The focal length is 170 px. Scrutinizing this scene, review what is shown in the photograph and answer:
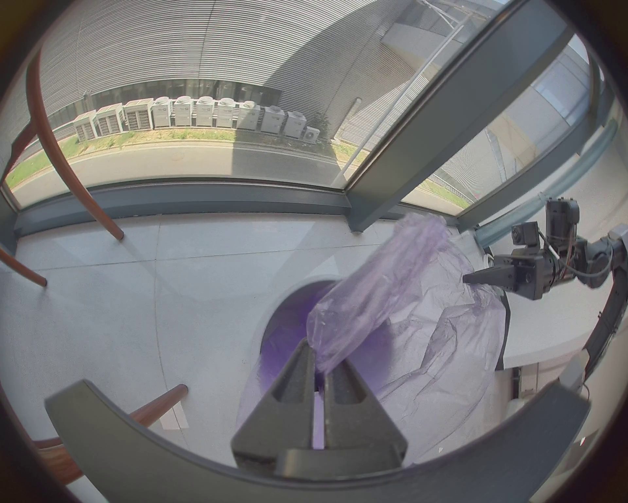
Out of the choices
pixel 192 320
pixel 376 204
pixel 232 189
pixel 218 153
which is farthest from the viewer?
pixel 376 204

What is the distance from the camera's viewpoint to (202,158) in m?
0.377

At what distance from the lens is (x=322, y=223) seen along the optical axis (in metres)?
0.611

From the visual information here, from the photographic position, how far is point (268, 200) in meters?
0.490

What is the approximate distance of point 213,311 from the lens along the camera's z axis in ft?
1.164

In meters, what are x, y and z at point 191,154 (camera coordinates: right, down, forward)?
(-0.326, -0.256, 0.353)

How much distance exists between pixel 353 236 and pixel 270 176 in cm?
37.0

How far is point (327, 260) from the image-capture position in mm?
553

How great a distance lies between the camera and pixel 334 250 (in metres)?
0.584

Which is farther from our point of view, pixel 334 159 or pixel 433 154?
pixel 334 159

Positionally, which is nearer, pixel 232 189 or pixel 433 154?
pixel 433 154

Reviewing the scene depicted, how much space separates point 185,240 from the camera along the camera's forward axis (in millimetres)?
386

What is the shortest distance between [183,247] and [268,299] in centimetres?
26.3

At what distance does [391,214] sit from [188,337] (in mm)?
910

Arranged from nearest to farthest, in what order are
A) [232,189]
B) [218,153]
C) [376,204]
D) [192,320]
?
1. [192,320]
2. [218,153]
3. [232,189]
4. [376,204]

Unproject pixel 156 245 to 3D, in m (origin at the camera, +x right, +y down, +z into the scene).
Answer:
(-0.410, -0.015, 0.345)

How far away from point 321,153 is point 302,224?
23.6 centimetres

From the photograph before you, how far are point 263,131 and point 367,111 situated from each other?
28.2cm

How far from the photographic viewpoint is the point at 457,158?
1.968 feet

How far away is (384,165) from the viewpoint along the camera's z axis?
1.562ft

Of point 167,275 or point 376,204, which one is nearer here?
point 167,275

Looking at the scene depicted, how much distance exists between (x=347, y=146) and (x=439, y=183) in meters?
0.664

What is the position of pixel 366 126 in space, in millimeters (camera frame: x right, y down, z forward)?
(151, -361, 412)
